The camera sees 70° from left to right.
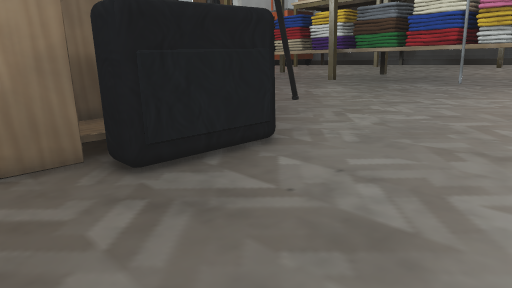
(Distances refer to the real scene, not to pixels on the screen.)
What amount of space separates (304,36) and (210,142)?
2.373 m

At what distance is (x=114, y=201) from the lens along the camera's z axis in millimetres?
467

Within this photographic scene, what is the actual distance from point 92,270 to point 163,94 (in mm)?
332

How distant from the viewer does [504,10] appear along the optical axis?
1.832 m

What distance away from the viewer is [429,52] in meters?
4.466

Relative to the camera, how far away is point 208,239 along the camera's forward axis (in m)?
0.363

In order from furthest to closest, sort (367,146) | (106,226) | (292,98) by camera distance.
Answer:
1. (292,98)
2. (367,146)
3. (106,226)

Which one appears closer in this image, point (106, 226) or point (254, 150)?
point (106, 226)

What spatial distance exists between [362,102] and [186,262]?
1.120 meters

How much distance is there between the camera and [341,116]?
1.041 meters

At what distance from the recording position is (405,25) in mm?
2340

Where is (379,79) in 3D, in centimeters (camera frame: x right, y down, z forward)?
(80.9, -42.2, 238.2)

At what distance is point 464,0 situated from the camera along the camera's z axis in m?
1.956

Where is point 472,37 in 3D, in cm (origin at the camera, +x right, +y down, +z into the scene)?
(125.6, -61.8, 211.0)

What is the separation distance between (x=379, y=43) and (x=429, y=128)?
5.427 feet

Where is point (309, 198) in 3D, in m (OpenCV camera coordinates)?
(0.067, 0.069, 0.458)

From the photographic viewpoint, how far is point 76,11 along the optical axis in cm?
77.2

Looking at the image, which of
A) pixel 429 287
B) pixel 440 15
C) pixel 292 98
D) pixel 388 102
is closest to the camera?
pixel 429 287

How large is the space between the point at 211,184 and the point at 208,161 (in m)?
0.119

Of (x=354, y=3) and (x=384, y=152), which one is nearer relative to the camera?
(x=384, y=152)

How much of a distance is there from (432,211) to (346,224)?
107 mm

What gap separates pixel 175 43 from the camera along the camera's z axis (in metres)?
0.593

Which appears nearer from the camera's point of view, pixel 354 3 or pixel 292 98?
pixel 292 98
